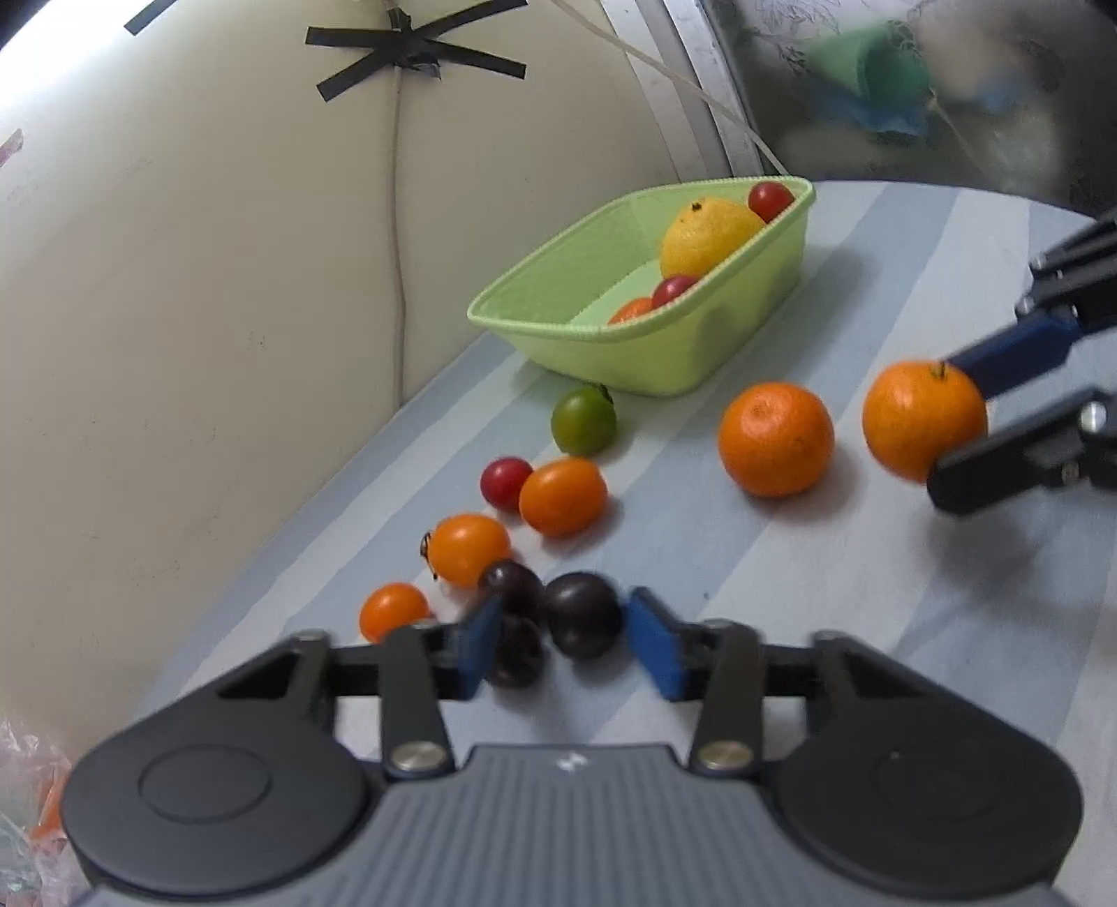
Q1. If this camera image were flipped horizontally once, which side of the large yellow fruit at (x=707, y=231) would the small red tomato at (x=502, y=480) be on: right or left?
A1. right

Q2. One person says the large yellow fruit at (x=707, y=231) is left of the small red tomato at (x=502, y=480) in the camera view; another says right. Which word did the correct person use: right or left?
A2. right

